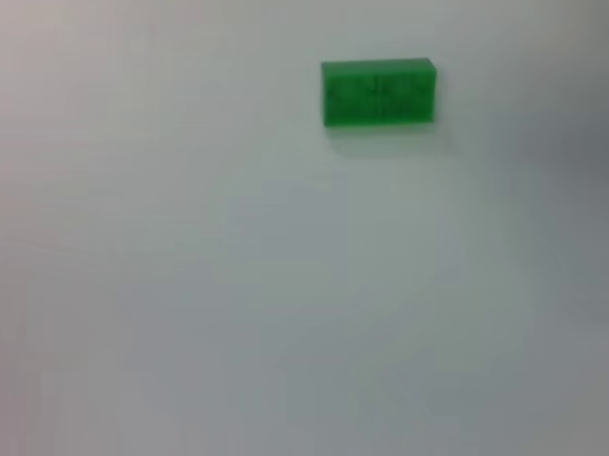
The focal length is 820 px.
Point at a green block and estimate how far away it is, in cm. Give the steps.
Pixel: (385, 92)
Edges: (324, 95), (435, 90)
Span in pixels = sqrt((435 - 324)^2 + (95 - 90)^2) = 111 px
Actual span: about 3.1 cm
Distance from the camera = focal length * actual span / span in pixels = 820 * 3.1 / 111 = 22.9 cm
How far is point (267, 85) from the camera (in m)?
0.23
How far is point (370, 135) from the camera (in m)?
0.23
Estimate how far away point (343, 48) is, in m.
0.24
